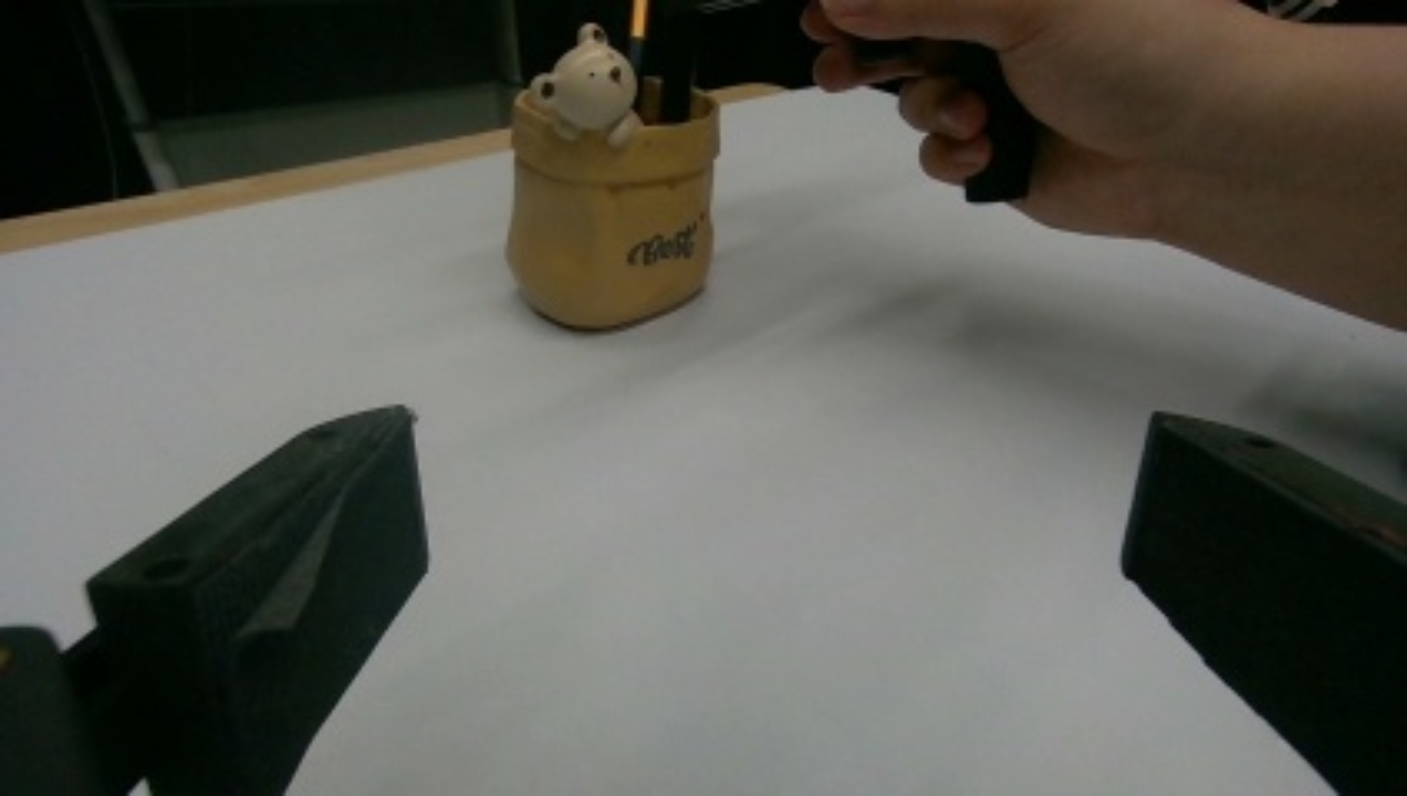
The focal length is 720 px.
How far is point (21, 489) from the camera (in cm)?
20.0
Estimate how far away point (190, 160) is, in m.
1.385
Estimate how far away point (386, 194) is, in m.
0.381
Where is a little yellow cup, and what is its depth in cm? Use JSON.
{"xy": [612, 227], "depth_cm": 25.6}
